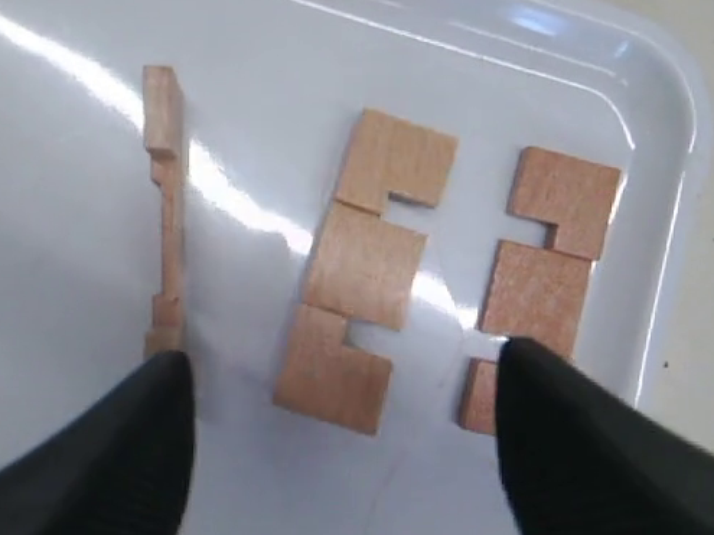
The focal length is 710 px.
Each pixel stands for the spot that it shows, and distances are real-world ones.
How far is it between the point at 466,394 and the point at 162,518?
106mm

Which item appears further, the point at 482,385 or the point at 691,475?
the point at 482,385

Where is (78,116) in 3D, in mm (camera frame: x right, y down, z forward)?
(-70, -38, 174)

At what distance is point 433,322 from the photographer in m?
0.192

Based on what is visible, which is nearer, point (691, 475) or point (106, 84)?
point (691, 475)

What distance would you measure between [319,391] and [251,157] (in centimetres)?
6.3

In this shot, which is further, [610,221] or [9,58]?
[610,221]

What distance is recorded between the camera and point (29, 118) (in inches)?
6.76

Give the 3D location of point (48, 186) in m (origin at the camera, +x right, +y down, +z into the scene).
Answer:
(-0.077, -0.020, 0.173)

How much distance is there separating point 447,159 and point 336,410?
72 millimetres

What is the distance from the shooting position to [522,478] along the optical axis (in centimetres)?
11.2

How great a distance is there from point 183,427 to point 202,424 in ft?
0.240

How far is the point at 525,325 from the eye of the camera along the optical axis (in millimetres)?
193

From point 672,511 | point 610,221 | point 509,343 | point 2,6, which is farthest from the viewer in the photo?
point 610,221

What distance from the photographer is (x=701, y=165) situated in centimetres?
20.0

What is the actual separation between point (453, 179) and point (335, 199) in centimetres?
3.3

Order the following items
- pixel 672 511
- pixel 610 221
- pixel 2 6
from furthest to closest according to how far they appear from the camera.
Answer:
pixel 610 221 → pixel 2 6 → pixel 672 511

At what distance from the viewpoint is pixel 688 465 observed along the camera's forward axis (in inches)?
3.13

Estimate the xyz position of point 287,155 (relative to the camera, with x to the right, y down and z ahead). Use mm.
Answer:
(-18, -29, 184)

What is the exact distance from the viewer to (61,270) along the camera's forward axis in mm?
175

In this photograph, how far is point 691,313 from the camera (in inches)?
8.12

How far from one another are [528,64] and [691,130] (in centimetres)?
4.6

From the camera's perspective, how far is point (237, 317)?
18.3cm
